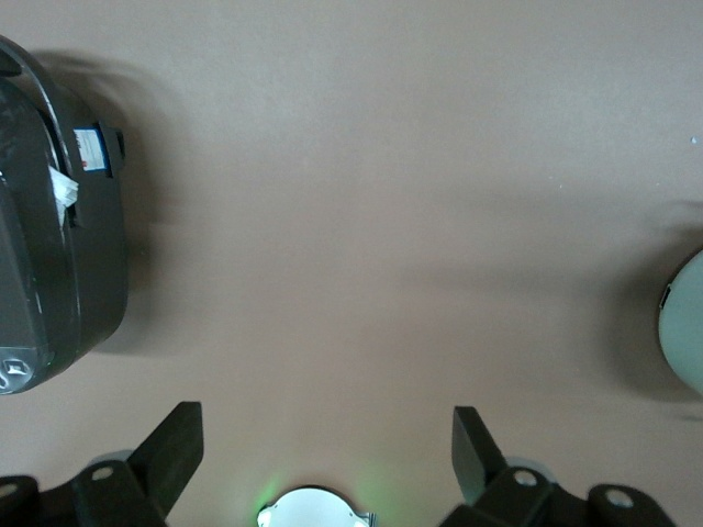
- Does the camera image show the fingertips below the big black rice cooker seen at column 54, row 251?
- Yes.
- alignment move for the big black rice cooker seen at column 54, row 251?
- The move is 0.305 meters left and 0.055 meters up.
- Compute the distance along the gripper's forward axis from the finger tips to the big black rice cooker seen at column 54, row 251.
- 0.282 meters forward.
